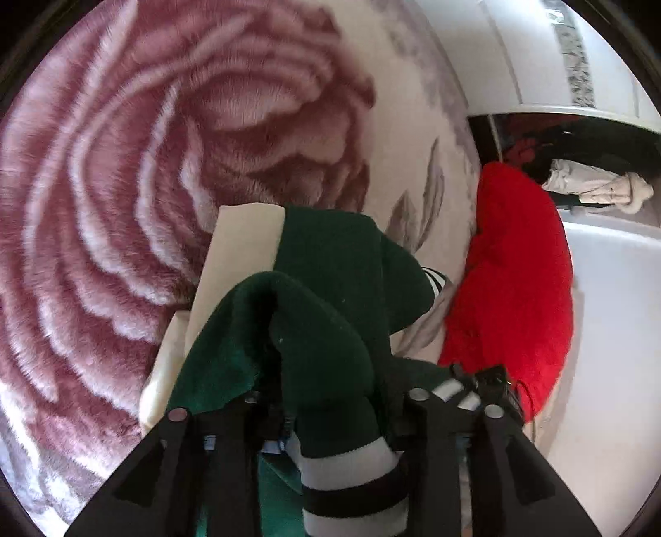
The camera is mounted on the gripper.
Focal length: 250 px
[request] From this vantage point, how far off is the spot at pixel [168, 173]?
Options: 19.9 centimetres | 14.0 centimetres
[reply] 14.0 centimetres
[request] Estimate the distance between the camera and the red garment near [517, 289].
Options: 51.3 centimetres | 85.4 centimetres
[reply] 51.3 centimetres
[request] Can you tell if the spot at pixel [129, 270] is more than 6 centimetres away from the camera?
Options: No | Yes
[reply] Yes
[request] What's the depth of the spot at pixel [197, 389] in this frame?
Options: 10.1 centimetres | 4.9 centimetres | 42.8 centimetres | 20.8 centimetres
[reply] 10.1 centimetres
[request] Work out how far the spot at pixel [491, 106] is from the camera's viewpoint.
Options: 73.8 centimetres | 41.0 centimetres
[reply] 73.8 centimetres
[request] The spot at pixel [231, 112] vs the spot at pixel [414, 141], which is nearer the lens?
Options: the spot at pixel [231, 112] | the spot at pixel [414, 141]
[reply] the spot at pixel [231, 112]
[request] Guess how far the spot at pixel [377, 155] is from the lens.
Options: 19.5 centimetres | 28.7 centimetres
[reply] 28.7 centimetres
